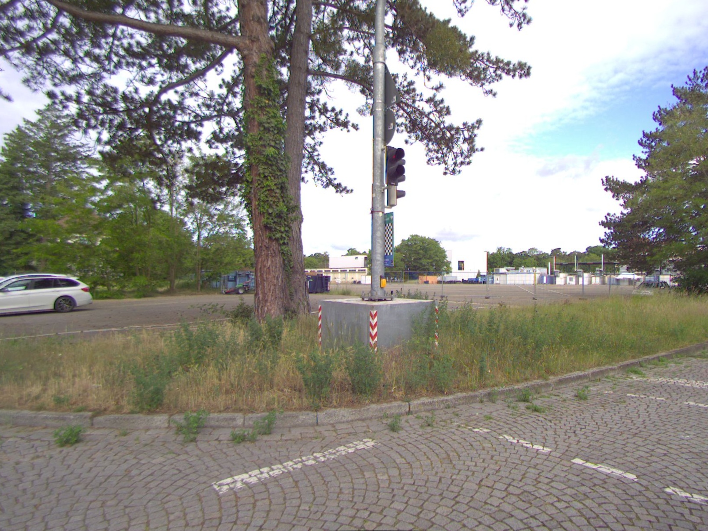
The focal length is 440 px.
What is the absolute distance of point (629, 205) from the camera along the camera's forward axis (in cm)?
3156

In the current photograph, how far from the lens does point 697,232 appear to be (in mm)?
25730

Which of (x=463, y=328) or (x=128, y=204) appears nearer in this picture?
(x=463, y=328)

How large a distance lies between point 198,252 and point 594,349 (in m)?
24.6

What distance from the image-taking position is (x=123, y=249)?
2830cm

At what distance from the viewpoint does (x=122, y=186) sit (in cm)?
2762

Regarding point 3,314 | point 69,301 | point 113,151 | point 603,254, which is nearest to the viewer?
point 113,151

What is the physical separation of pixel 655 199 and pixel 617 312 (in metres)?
22.4

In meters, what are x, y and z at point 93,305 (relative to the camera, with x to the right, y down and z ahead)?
(-11.53, 1.69, 20.10)

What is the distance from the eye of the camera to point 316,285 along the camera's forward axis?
39366 millimetres

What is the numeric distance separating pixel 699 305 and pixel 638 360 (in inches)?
272

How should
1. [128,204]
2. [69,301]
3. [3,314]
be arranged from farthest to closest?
[128,204]
[69,301]
[3,314]

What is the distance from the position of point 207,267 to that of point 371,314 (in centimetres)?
2758

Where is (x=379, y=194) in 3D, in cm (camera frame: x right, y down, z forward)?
(41, -110, 709)

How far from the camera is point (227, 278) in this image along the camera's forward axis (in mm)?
34268

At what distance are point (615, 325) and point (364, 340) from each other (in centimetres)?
750

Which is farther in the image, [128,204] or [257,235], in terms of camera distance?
[128,204]

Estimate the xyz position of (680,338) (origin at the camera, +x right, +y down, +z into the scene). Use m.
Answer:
(7.94, 1.71, 10.12)

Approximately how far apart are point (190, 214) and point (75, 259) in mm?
7602

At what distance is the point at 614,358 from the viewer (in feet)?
25.5

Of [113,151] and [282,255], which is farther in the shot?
[113,151]

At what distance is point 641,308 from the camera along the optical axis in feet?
43.5

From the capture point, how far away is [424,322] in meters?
6.87
